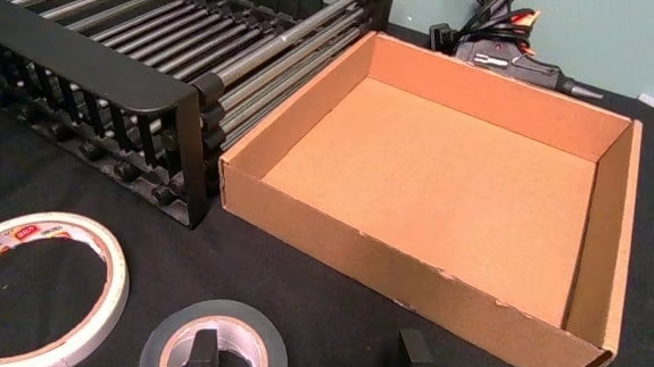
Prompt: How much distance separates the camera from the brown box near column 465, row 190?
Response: roughly 29.5 cm

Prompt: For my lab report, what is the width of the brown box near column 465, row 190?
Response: roughly 20.1 cm

